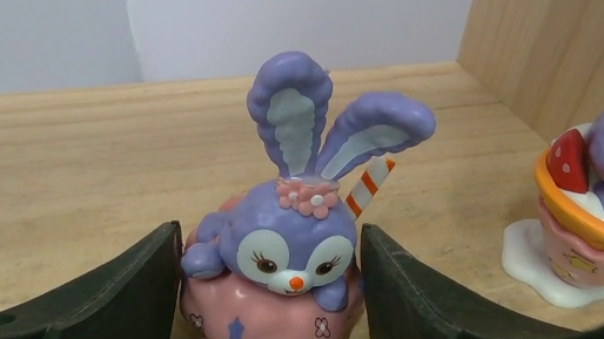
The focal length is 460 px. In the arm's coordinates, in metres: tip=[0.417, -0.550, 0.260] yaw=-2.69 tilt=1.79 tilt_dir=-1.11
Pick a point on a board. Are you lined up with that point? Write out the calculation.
Board: at (31, 161)
Going straight down, the gripper lands at: (271, 276)
Error right in the image: about -0.110 m
Error up in the image: about 0.060 m
Image right, in the arm's axes = (cos(yaw), sin(yaw)) = (cos(-2.69), sin(-2.69)) = (-0.900, -0.436)
Image up, in the arm's axes = (-sin(yaw), cos(yaw)) = (0.436, -0.900)
Move = error right * image right + error up * image up = -0.110 * (-0.900, -0.436) + 0.060 * (0.436, -0.900) = (0.125, -0.006) m
Target = tip + move = (0.417, -0.550) + (0.125, -0.006) = (0.542, -0.556) m
Length of the move = sqrt(0.125^2 + (-0.006)^2) = 0.125 m
Lined up (within 0.02 m)? 0.125 >= 0.02, so no
